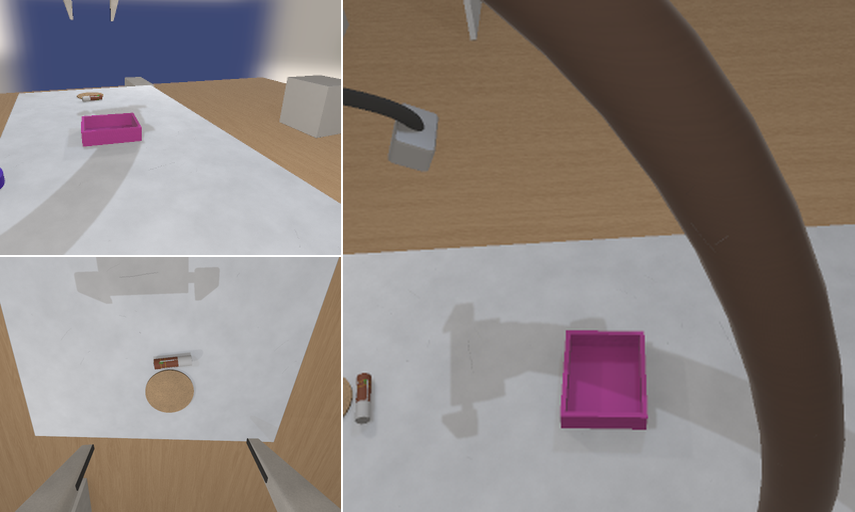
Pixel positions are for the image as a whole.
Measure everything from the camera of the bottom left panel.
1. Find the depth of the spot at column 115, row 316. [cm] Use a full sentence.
The spot at column 115, row 316 sits 36.6 cm from the camera.
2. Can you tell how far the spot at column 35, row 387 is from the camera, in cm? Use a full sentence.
The distance between the lens and the spot at column 35, row 387 is 41.9 cm.
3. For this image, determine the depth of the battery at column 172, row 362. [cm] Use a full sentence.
The estimated depth of the battery at column 172, row 362 from the camera is 38.7 cm.
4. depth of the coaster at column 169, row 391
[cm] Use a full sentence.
The coaster at column 169, row 391 lies at roughly 42.8 cm from the camera.
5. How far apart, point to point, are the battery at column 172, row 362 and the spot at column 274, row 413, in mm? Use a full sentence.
The distance separating the battery at column 172, row 362 and the spot at column 274, row 413 is roughly 241 mm.
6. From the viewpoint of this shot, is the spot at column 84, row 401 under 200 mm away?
no
